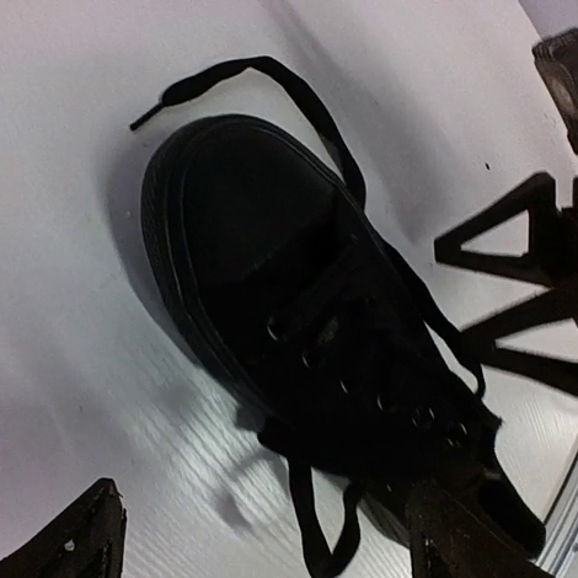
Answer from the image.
### how much to nudge the hand left or right for the black shoe located at [287, 294]
Measure in mm. No need to be exact.
right by 5

### I need the approach-axis distance from the fingertips to the black shoe located at [287, 294]. Measure in mm. No need to be exact.
57

